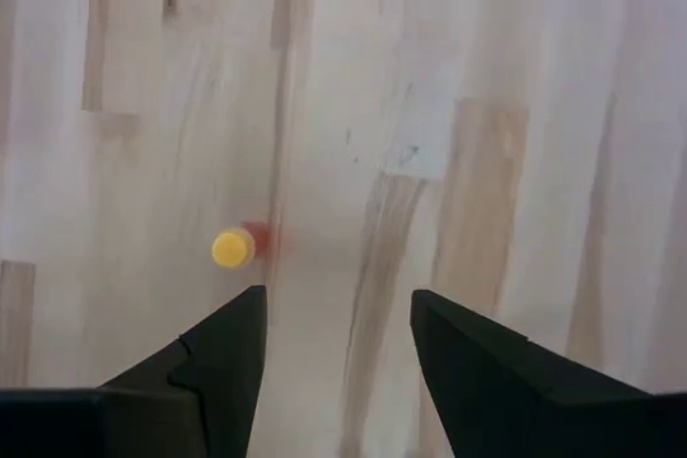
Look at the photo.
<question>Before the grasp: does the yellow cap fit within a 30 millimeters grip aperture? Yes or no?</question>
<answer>Yes.</answer>
